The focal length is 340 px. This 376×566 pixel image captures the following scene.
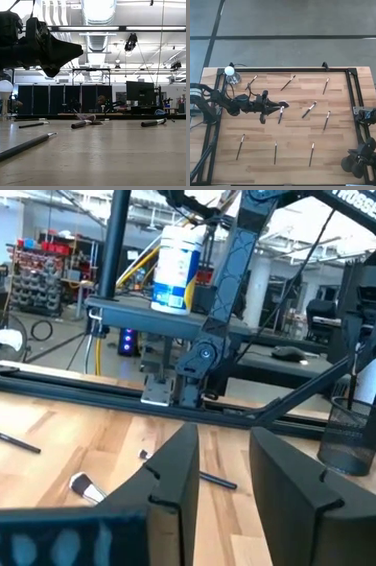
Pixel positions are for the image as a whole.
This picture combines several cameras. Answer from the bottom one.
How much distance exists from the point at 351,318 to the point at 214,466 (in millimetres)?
288

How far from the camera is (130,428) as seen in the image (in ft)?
1.734

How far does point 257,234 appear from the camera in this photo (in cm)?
52.5

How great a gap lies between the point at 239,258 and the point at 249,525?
1.287 feet

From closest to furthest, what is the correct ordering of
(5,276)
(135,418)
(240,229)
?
(240,229)
(135,418)
(5,276)

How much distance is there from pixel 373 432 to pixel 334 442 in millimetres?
56

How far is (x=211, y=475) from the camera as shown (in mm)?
430

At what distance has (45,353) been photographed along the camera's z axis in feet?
11.260

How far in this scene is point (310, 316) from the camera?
1.731 feet

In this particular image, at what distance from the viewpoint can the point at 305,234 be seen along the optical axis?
361.9cm

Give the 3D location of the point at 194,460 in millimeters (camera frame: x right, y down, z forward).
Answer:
(2, 20, 81)

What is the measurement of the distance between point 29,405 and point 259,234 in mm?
453

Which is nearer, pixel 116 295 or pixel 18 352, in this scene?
pixel 116 295

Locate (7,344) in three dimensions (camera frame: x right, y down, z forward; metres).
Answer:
(-1.519, -0.287, 2.881)

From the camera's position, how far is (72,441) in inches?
18.17

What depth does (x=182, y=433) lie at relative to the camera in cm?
9.7

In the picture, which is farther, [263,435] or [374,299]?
[374,299]

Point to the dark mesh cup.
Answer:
(350,435)
